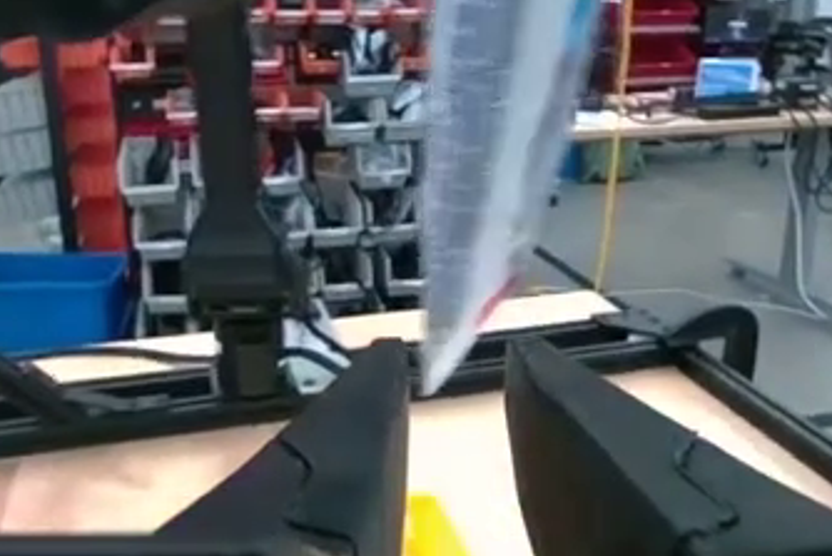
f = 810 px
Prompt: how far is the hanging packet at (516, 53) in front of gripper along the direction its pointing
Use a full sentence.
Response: In the gripper's forward direction, the gap from the tips to the hanging packet at (516, 53) measures 0.2 inches.

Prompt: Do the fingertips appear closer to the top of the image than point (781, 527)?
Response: Yes.

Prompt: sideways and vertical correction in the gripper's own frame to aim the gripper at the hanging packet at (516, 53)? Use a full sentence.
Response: Aligning the claw with the hanging packet at (516, 53) in the gripper's frame takes 0.3 inches right and 1.6 inches up.

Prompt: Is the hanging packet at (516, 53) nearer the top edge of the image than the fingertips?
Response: Yes.

